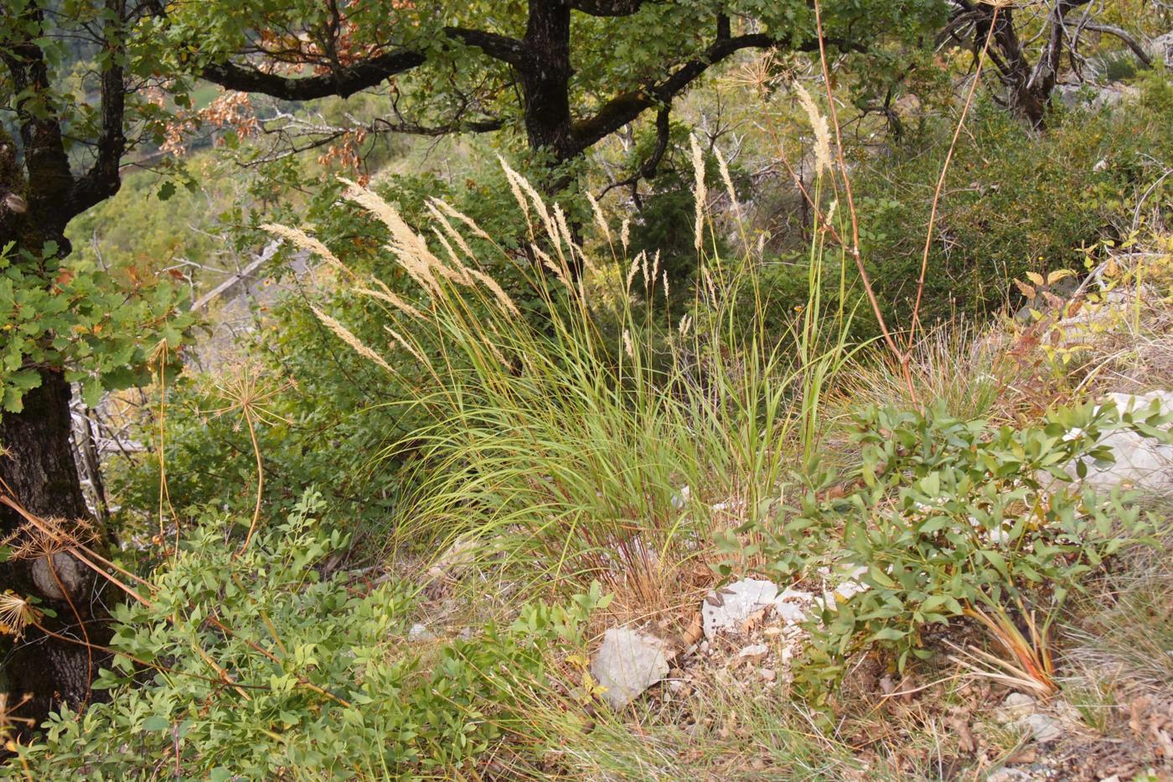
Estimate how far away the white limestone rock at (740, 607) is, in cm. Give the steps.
Opposite edges: (702, 623), (777, 585)
Physical size ≈ 24.5 cm
Size in pixels = √((777 - 702)² + (623 - 585)²) = 84 px
Focal length ≈ 920 px
Distance from the camera = focal length × physical size / size in pixels = 920 × 24.5 / 84 = 268.3 cm
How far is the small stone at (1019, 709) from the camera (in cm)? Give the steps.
Opposite edges: (998, 707), (1037, 707)
Physical size ≈ 8.5 cm
Size in pixels = 1037 - 998 = 39 px
Distance from the camera = focal length × physical size / size in pixels = 920 × 8.5 / 39 = 200.5 cm
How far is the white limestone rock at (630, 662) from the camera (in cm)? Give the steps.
Opposite edges: (623, 626), (623, 707)
Physical size ≈ 22.5 cm
Size in pixels = 707 - 626 = 81 px
Distance from the camera = focal length × physical size / size in pixels = 920 × 22.5 / 81 = 255.6 cm
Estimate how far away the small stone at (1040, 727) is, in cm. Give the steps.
Opposite edges: (1019, 725), (1062, 725)
Physical size ≈ 9.0 cm
Size in pixels = 1062 - 1019 = 43 px
Distance from the camera = focal length × physical size / size in pixels = 920 × 9.0 / 43 = 192.6 cm
